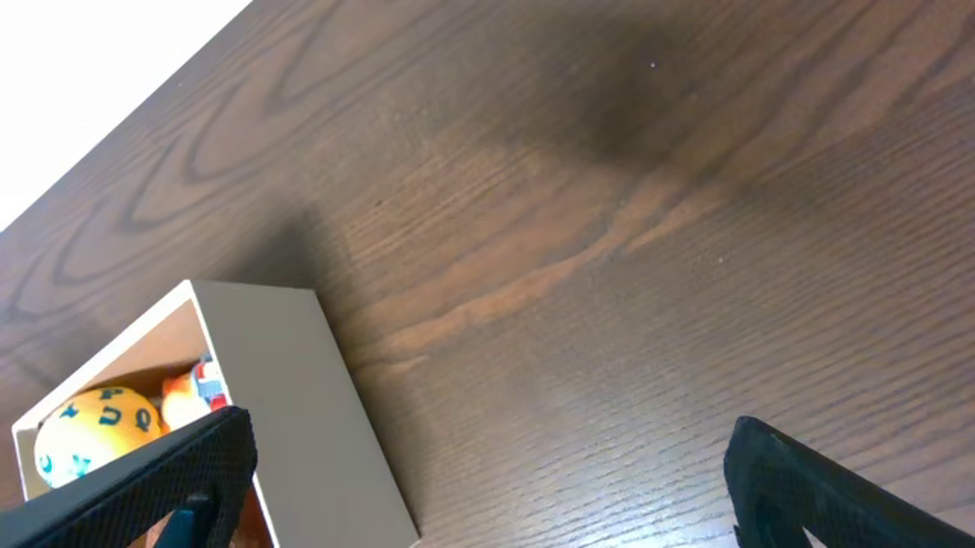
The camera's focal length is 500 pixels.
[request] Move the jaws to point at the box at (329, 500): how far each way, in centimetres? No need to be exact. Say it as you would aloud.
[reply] eight centimetres to the left; fifteen centimetres down
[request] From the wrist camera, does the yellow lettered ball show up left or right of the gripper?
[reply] left
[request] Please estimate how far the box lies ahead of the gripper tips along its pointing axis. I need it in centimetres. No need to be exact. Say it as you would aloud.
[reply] twelve centimetres
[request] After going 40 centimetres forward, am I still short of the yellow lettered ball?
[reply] no
